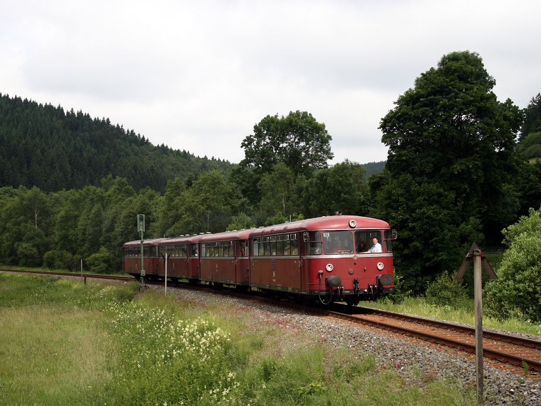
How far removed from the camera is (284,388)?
1095cm

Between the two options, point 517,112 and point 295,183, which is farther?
point 295,183

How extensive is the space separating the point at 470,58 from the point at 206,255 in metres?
24.1

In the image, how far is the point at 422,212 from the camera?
37.2 m

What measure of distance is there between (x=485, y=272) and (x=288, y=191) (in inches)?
1221

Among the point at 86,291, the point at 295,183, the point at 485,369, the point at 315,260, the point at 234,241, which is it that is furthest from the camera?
the point at 295,183

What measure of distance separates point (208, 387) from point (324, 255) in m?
7.56

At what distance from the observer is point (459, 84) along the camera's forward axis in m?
40.0

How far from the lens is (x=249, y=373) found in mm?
12339

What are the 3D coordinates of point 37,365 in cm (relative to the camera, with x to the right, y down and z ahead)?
(-646, 449, 1656)

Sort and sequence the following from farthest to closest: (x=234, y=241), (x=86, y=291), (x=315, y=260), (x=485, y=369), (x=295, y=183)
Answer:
(x=295, y=183) > (x=86, y=291) > (x=234, y=241) > (x=315, y=260) > (x=485, y=369)

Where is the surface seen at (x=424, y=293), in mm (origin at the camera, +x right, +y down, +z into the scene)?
(9623, 5632, 37715)

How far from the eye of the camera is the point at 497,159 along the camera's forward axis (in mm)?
40331

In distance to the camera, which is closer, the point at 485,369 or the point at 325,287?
the point at 485,369

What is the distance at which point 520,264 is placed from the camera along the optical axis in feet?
73.8

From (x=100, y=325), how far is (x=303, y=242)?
8388mm

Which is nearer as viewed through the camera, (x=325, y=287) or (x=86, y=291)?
(x=325, y=287)

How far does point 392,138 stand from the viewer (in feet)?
137

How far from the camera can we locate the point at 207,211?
2420 inches

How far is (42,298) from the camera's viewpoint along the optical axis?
36415 millimetres

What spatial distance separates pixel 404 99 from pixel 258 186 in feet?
93.0

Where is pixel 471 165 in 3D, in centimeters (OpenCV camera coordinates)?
(1237, -229, 3729)

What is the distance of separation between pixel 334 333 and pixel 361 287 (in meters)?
4.80
